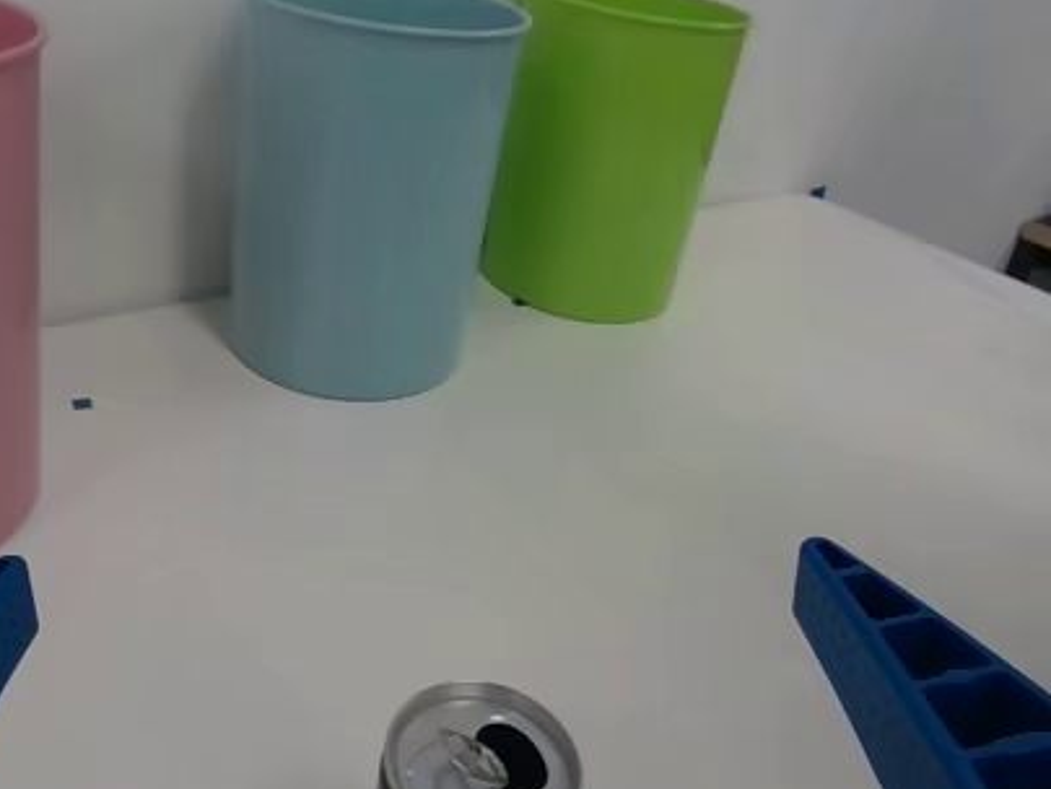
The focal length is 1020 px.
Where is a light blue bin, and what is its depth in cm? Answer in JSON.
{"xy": [369, 144], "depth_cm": 54.3}
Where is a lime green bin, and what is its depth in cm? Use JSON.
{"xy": [611, 125], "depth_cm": 69.4}
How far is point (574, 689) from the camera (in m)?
0.43
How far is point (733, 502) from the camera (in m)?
0.57
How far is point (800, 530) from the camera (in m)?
0.55
